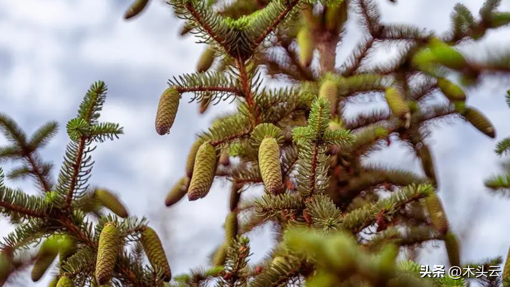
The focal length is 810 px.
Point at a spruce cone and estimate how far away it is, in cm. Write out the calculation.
Pixel: (106, 253)
Edge pixels: (102, 284), (111, 222)
Apparent size = sqrt((111 - 102)^2 + (284 - 222)^2) = 63 px
Actual size: about 7.2 cm
Depth = focal length * actual size / apparent size = 810 * 7.2 / 63 = 92.6 cm
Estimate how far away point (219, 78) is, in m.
1.053
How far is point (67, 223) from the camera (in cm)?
101.7
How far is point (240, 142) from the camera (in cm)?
110.7
